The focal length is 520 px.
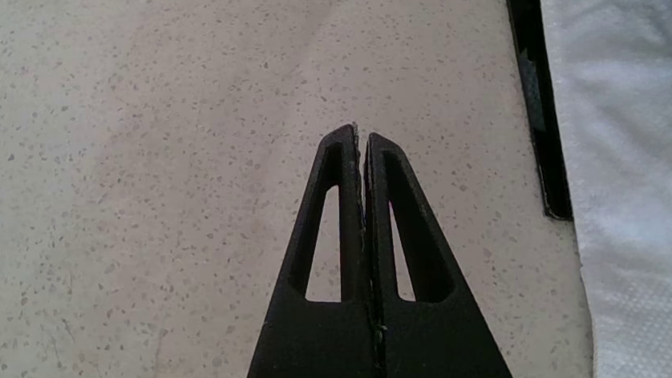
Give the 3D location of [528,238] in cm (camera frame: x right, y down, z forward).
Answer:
(9.7, 2.5, 27.1)

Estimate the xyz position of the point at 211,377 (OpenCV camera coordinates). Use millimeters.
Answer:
(-54, 82, 226)

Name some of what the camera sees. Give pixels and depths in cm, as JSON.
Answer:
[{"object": "white cloth", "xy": [656, 194], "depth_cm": 28.1}]

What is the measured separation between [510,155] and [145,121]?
7.93 inches

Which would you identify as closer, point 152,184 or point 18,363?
point 18,363

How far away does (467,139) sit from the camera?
29.3 cm

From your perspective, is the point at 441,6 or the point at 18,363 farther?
the point at 441,6

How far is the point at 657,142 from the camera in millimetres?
295

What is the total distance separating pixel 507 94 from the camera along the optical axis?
0.310 m

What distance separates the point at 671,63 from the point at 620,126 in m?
0.063

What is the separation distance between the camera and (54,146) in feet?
0.879

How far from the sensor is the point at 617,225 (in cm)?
27.5

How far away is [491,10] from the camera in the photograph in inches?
13.34

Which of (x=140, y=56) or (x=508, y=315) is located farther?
(x=140, y=56)

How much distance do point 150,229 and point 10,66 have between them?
140mm

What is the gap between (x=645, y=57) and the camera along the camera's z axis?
323 millimetres

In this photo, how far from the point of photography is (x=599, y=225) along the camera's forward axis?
0.902 feet

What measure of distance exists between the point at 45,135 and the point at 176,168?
0.076 metres
